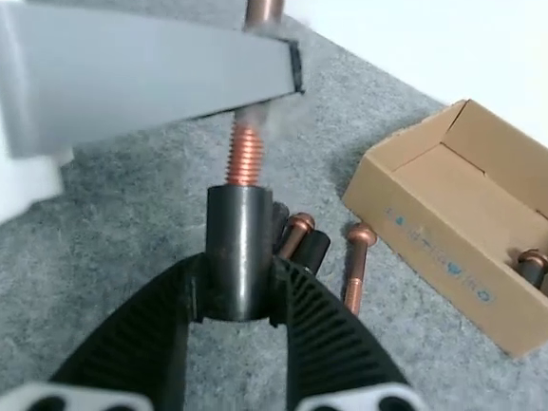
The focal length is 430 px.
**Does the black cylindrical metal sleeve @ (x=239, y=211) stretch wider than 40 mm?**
no

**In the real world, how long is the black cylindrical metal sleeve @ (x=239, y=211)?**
roughly 35 mm

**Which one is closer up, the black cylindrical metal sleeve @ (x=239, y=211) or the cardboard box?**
the black cylindrical metal sleeve

